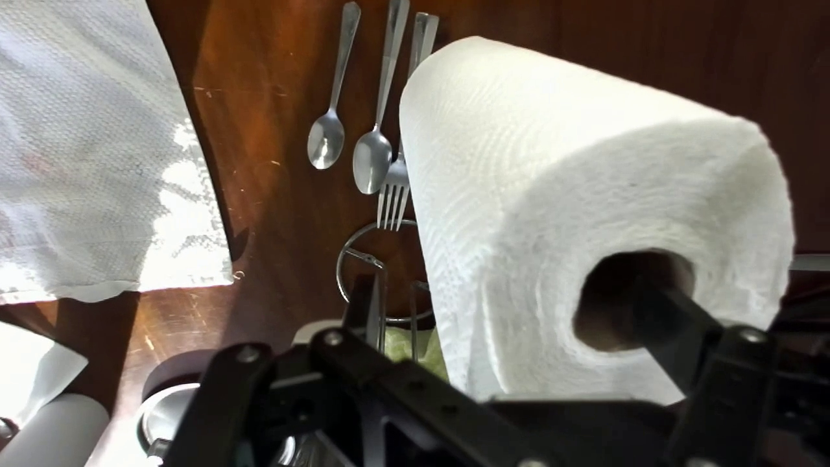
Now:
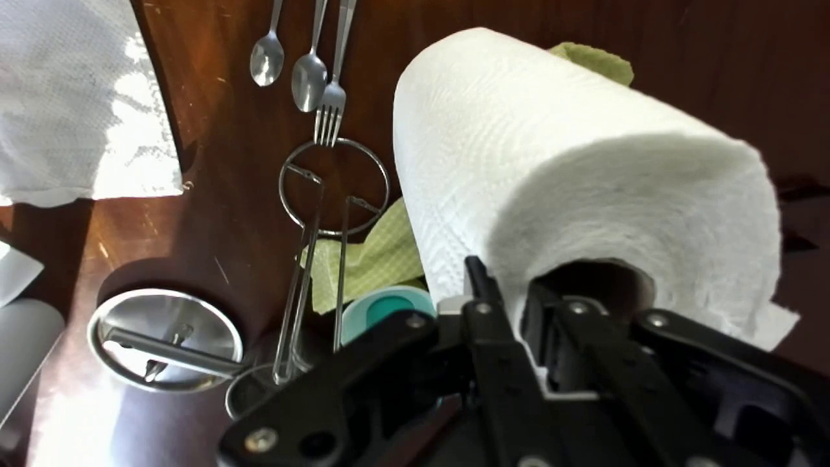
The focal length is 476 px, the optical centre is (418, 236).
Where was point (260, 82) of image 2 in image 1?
[319, 165]
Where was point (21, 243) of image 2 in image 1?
[64, 338]
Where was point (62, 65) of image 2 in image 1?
[108, 156]
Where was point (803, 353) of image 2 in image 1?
out of view
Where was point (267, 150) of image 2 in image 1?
[324, 234]
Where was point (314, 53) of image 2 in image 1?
[377, 131]
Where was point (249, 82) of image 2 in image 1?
[306, 166]
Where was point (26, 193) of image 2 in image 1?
[70, 288]
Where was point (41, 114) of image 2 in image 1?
[86, 208]
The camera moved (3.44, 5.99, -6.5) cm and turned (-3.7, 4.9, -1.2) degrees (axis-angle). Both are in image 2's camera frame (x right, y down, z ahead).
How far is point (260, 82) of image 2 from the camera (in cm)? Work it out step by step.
In image 1: (319, 165)
Lens distortion: small
Corrected for the turn = (319, 165) rotated by (3.7, -4.9, 1.2) degrees = (276, 129)
Shift in y = 129 − 82 = 47 px
Pixels from centre = 129 − 236 = -107 px
Depth = (focal length × move down − pixels from centre × move ahead) / shift = (476 × 5.99 − (-107) × (-6.5)) / 47 = (2851.24 − 695.5) / 47 = 2155.74 / 47 = 45.9 cm
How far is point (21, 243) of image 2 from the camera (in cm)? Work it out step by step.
In image 1: (64, 338)
Lens distortion: small
Corrected for the turn = (64, 338) rotated by (3.7, -4.9, 1.2) degrees = (-1, 304)
Shift in y = 304 − 243 = 61 px
Pixels from centre = 304 − 236 = 68 px
Depth = (focal length × move down − pixels from centre × move ahead) / shift = (476 × 5.99 − 68 × (-6.5)) / 61 = (2851.24 − (-442)) / 61 = 3293.24 / 61 = 54.0 cm
